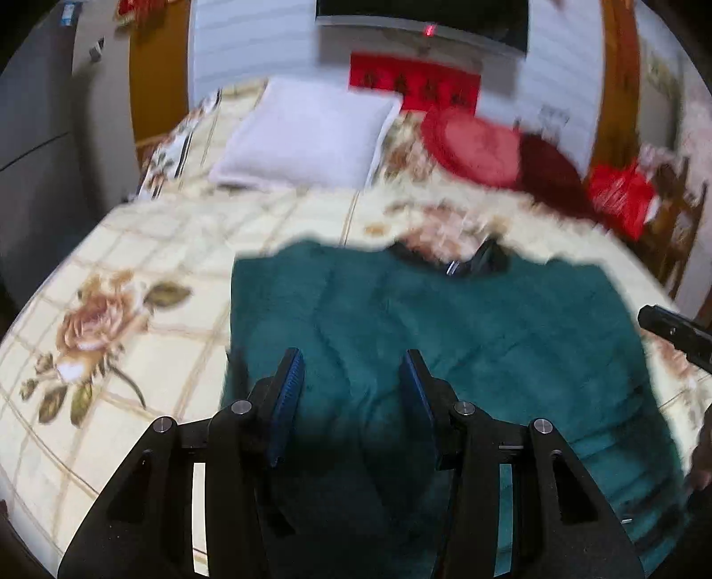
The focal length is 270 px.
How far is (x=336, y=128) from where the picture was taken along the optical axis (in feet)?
1.888

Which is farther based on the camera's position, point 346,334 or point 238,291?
point 238,291

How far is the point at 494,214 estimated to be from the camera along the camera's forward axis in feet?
1.756

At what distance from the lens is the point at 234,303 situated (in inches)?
8.34

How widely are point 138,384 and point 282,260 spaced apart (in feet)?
0.614

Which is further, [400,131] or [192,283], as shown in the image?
[400,131]

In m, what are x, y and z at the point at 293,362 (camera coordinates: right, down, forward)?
(-0.023, 0.027, 0.101)

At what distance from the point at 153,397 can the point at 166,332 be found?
0.079m

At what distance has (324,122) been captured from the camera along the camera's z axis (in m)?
0.571

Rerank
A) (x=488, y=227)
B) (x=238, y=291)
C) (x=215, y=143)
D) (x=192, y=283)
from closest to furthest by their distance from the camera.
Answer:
1. (x=238, y=291)
2. (x=192, y=283)
3. (x=488, y=227)
4. (x=215, y=143)

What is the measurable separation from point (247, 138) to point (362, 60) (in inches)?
21.43

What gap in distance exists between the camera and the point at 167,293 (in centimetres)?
28.5

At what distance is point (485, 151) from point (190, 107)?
1.117m

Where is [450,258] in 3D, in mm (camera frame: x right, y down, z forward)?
(143, -50, 385)

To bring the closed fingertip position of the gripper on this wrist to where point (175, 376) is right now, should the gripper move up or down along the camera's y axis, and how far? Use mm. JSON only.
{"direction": "down", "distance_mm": 42}

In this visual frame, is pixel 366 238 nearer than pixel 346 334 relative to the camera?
No

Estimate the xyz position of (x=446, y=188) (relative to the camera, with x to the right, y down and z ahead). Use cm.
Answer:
(27.4, -30.2, 73.1)

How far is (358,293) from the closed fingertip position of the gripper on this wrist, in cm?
9.6

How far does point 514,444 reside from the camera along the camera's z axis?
63 millimetres

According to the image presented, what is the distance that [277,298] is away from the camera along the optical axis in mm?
212

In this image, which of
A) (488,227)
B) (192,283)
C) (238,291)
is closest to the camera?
(238,291)

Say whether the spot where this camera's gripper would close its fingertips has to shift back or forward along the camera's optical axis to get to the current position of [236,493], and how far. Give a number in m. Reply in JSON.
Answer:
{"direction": "back", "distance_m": 0.086}

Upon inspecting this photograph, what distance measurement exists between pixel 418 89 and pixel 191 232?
2.910ft

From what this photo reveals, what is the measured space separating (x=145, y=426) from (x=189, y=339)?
102 mm

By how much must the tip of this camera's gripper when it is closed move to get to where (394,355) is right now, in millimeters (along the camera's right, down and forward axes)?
(28, 7, 45)

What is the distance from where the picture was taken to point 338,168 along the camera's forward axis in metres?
0.582

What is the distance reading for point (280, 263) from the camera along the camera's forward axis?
241 millimetres
